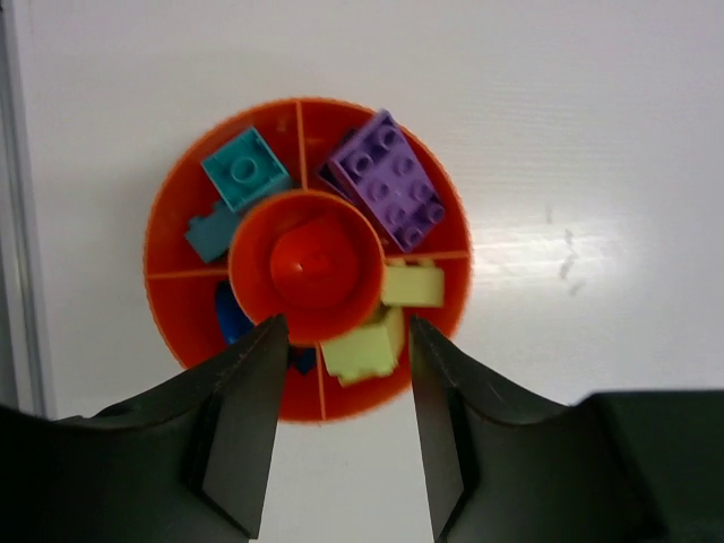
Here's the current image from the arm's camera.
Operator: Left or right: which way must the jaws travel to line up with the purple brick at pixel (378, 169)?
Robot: Right, no doubt.
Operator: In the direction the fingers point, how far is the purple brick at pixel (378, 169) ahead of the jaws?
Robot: About 7.5 cm along the axis.
